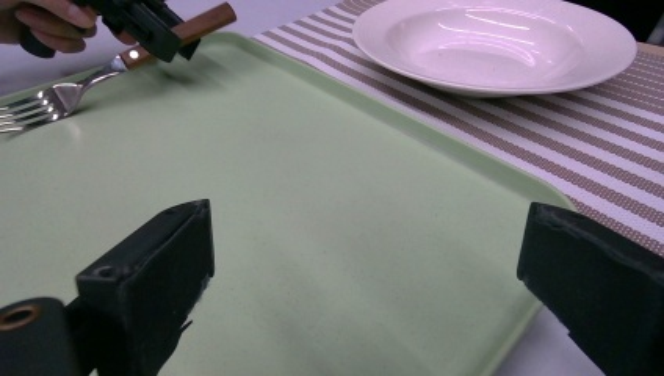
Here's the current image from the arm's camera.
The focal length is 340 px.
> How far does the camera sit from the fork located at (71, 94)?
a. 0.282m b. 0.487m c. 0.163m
a.
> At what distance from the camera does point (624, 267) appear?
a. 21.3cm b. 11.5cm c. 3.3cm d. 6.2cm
d.
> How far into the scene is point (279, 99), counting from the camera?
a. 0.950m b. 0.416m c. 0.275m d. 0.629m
c.
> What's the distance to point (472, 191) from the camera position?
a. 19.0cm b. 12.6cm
a.
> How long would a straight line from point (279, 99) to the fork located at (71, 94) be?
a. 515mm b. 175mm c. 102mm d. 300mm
b.
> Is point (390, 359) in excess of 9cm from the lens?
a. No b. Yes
b.
